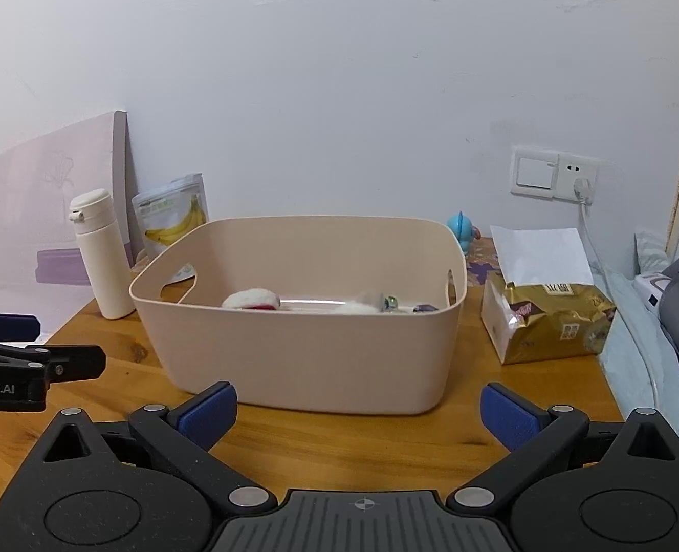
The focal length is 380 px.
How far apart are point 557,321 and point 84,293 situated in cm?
95.0

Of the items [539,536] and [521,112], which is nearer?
[539,536]

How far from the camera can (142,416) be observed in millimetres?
82

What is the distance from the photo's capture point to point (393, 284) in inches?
17.94

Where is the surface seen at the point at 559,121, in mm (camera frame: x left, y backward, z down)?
(-382, -556, -281)

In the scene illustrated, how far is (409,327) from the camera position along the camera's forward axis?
255mm

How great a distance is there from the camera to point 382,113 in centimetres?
62.0

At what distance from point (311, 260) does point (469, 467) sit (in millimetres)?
296

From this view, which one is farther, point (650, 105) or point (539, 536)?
point (650, 105)

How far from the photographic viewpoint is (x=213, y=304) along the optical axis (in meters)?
0.458

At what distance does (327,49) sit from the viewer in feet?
1.908

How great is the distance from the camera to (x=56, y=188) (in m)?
0.715

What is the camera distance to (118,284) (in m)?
0.469

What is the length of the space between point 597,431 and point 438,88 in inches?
24.78

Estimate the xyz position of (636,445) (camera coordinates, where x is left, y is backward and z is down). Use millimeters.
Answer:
(-71, -64, 40)

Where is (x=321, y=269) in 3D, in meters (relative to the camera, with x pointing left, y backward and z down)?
(0.022, -0.465, -0.008)

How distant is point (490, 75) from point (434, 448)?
58.1 centimetres

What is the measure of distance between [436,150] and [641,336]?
0.448 metres

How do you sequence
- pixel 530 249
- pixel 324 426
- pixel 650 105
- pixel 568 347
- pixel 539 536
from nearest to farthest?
pixel 539 536 → pixel 324 426 → pixel 568 347 → pixel 530 249 → pixel 650 105

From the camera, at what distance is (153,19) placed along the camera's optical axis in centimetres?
58.5

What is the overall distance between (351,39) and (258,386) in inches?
22.32

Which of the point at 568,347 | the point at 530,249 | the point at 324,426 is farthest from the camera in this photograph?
the point at 530,249

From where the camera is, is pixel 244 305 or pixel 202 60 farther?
pixel 202 60
